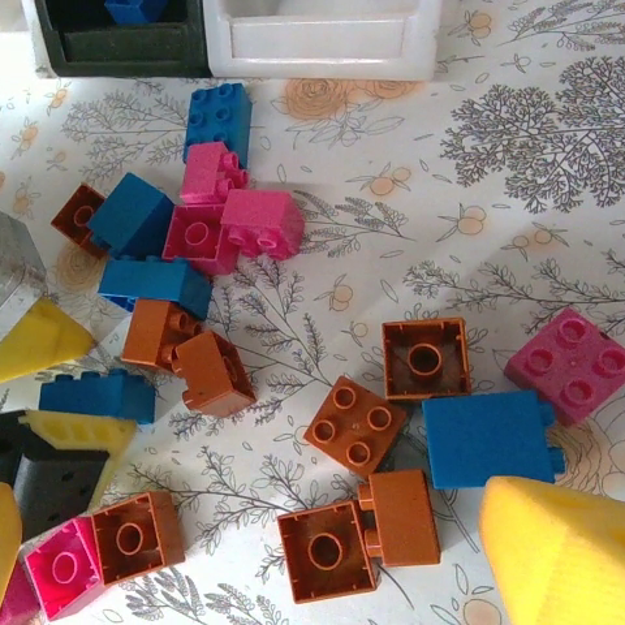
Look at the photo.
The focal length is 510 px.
Cropping steadily from the left border, which object starts losing pixels first: the blue lego near 483,436 or the blue brick near 123,396?
Options: the blue brick | the blue lego
the blue brick
If the image were wrongly displayed as its mirror image, which way would one look from the orange-brown lego near 357,426 to find the blue lego near 483,436, right or left?
Options: right | left
left
As seen from the camera, a string stretched from the blue brick near 123,396 to the gripper would run in which direction, right or left?
Options: right | left
right
Which side edge of the image is the pink lego near 570,363 close to, left or right?
Options: left | right
right
Of the right or left border of the picture, which does the pink lego near 570,363 sit away from?
Options: right | left
left
